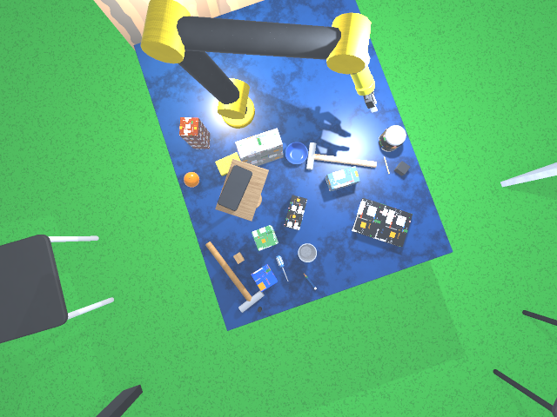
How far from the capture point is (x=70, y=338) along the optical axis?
2.017 meters

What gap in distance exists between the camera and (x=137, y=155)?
2.092 metres

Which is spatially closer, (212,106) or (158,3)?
(158,3)

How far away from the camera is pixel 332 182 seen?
4.413ft

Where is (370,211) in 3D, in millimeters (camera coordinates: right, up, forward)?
(370, -12, 1373)

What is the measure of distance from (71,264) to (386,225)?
6.002ft

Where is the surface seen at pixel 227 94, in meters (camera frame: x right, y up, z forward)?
(-0.179, 0.401, 1.196)

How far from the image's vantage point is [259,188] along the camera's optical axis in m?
1.112

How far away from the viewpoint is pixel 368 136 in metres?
1.429

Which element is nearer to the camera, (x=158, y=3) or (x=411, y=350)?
(x=158, y=3)

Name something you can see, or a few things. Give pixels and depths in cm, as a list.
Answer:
- box [265,237]: 119.9 cm
- bowl [296,153]: 142.6 cm

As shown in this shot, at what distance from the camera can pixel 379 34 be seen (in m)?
2.117

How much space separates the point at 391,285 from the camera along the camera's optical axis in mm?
2002

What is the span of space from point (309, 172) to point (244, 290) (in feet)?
1.812

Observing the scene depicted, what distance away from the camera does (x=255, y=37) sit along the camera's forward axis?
894mm

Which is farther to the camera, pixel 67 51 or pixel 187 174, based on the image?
pixel 67 51

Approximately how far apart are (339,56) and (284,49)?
151 millimetres

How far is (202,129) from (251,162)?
222 millimetres
